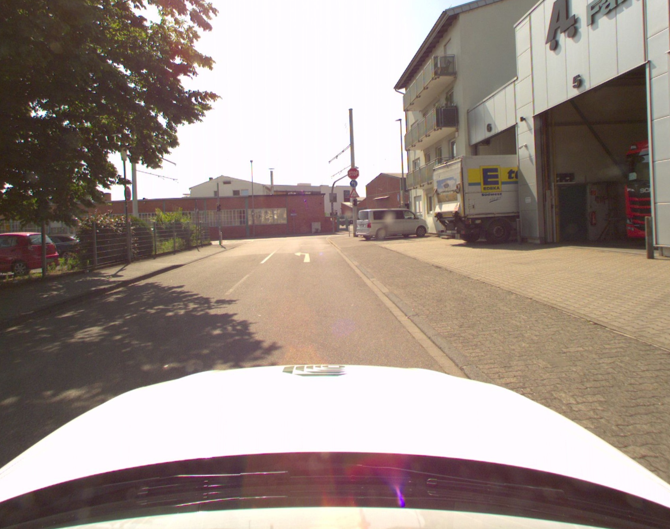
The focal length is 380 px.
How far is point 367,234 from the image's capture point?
24041 millimetres

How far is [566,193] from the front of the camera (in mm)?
15395

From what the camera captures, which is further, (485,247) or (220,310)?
(485,247)

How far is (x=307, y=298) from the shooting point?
25.1 feet

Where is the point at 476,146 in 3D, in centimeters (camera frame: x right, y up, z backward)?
(727, 609, -1981)

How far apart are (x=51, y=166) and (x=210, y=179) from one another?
60.5 m

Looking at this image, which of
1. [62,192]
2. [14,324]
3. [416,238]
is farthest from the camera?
[416,238]

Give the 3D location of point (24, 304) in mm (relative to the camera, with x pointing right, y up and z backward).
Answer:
(-6094, -766, -7204)

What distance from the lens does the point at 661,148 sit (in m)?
9.47

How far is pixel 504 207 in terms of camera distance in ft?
52.4

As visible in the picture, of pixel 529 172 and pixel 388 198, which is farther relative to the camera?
pixel 388 198

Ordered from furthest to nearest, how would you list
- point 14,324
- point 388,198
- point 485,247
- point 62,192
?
point 388,198
point 485,247
point 62,192
point 14,324

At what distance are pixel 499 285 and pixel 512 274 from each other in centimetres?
128

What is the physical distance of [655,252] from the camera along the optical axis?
34.6 ft

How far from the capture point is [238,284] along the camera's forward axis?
30.5 feet

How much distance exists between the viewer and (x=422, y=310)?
6353 millimetres

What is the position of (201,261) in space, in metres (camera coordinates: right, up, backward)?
(-5.72, 0.14, -15.96)

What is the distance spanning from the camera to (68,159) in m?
8.77

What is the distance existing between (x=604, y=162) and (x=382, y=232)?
11.8 meters

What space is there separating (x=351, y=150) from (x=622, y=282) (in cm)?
2361

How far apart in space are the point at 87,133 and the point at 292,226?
38607mm

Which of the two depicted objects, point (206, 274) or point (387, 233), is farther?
point (387, 233)

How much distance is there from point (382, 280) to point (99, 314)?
6.01 meters
